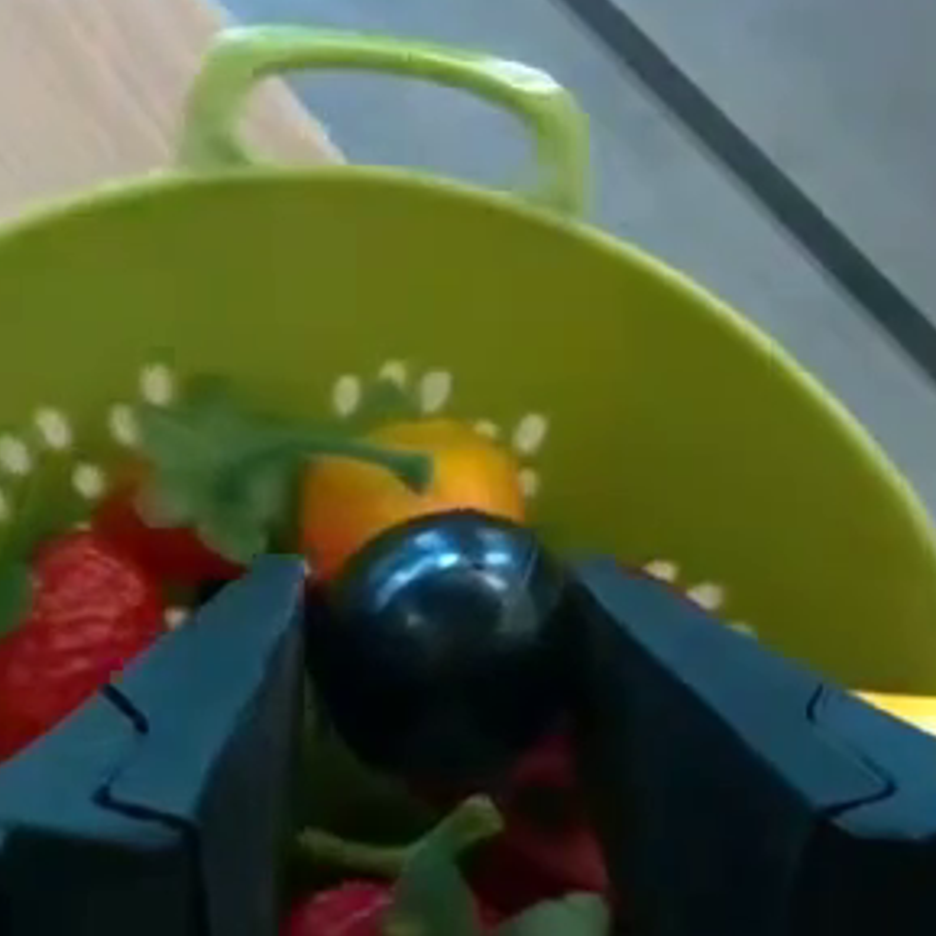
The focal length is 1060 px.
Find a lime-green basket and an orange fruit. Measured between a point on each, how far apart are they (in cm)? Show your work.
Lime-green basket: at (309, 280), depth ≈ 14.1 cm
Orange fruit: at (351, 497), depth ≈ 14.1 cm
Gap across the image ≈ 2.9 cm
Depth gap = 14.1 - 14.1 = 0.0 cm
Distance = sqrt(gap across the image^2 + depth gap^2) = sqrt(2.9^2 + 0.0^2) = 2.9 cm
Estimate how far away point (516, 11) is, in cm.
161.9
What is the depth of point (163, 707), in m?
0.072
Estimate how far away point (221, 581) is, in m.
0.140
